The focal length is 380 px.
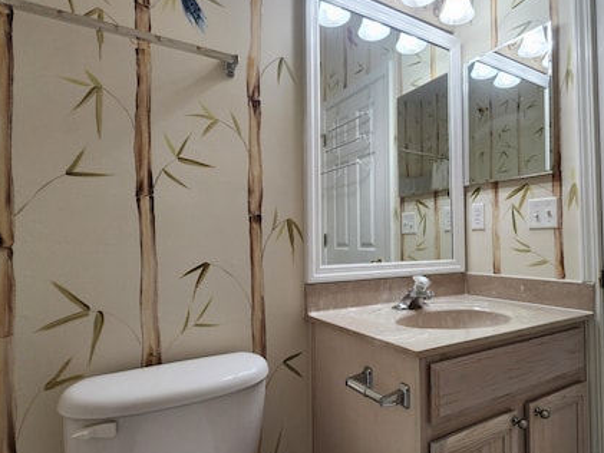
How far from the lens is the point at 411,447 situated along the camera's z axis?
0.85m

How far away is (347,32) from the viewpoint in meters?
1.41

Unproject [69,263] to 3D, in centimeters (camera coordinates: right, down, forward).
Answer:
(-56, 9, 103)

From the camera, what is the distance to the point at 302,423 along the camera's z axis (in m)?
1.26

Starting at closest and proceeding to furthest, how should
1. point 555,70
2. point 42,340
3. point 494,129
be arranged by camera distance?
point 42,340, point 555,70, point 494,129

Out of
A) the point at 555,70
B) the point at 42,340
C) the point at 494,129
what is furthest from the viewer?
the point at 494,129

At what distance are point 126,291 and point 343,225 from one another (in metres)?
0.69

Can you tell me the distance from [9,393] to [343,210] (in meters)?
1.01

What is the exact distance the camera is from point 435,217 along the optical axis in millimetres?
1564

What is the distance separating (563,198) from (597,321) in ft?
1.39

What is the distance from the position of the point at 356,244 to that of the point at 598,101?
3.07 ft

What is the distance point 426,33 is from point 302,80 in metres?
0.65

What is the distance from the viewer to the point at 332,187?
1.35 meters

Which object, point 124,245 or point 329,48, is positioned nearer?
point 124,245

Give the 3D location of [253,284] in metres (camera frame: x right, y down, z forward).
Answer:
(-0.14, 0.18, 1.21)

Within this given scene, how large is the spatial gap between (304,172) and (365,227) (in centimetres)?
31

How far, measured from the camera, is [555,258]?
1226 millimetres

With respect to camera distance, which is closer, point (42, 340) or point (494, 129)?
point (42, 340)

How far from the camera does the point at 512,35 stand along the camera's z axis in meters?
1.40

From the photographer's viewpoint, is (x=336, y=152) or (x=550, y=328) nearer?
(x=550, y=328)

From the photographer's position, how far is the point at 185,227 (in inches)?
44.9

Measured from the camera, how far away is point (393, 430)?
90 cm

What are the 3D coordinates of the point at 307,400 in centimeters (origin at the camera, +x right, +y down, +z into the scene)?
(3, 58, 127)
